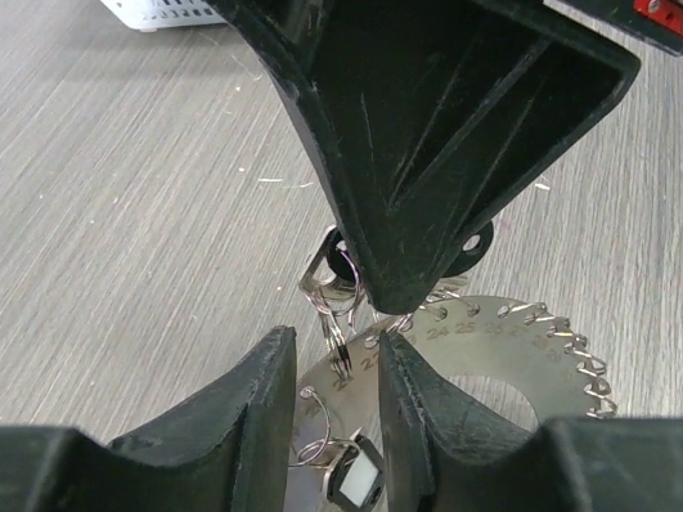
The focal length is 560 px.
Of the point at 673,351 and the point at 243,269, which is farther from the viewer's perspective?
the point at 243,269

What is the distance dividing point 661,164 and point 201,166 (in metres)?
0.29

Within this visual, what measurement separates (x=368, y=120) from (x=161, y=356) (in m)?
0.24

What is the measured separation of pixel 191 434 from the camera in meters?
0.08

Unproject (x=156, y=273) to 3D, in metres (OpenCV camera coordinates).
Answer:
(-0.114, 0.011, 0.342)

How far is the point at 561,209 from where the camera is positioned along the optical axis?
314 millimetres

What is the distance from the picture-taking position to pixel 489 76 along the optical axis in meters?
0.10

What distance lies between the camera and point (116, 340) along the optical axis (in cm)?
31.9

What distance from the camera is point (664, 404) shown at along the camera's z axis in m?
0.24

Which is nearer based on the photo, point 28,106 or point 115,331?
point 115,331

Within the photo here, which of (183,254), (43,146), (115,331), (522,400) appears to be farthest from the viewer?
(43,146)

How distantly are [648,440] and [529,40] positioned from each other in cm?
7.9

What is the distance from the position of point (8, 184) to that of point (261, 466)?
0.42 metres

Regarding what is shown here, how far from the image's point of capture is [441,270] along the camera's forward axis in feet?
0.45

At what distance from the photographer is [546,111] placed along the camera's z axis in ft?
0.36

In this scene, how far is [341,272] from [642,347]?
0.19 m

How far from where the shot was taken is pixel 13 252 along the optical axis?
14.75 inches

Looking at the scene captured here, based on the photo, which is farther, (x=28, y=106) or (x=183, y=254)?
(x=28, y=106)

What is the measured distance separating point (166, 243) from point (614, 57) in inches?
11.93

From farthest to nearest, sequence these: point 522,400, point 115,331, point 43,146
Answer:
point 43,146
point 115,331
point 522,400

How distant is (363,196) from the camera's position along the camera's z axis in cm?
11.3

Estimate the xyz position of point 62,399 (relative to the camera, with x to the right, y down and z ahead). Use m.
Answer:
(-0.154, 0.079, 0.303)

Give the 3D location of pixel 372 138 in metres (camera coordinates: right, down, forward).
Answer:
(0.006, -0.022, 0.106)
